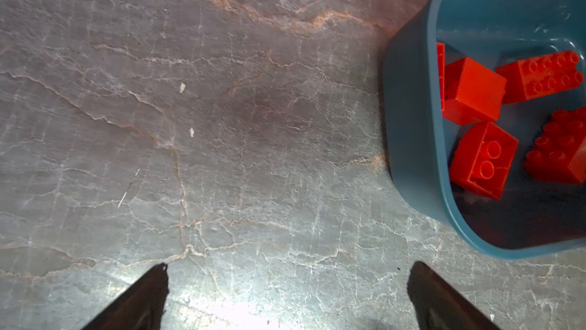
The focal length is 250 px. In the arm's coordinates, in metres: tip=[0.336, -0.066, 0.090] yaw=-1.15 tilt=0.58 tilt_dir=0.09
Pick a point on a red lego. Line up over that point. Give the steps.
Red lego: at (483, 156)
Going straight down, the gripper lands at: (261, 223)
Offset right in the image ≈ 0.170 m
Offset up in the image ≈ 0.044 m
Image right, in the arm's axes = (cos(yaw), sin(yaw)) = (cos(-1.15), sin(-1.15)) = (0.408, -0.913)
Image up, in the arm's axes = (-sin(yaw), cos(yaw)) = (0.913, 0.408)
Move = offset right * image right + offset up * image up = 0.170 * (0.408, -0.913) + 0.044 * (0.913, 0.408) = (0.110, -0.137) m
Goal = tip + move = (0.336, -0.066) + (0.110, -0.137) = (0.446, -0.203) m
Distance to move = sqrt(0.110^2 + (-0.137)^2) = 0.176 m
Already lined up (within 0.02 m)? 0.176 >= 0.02, so no
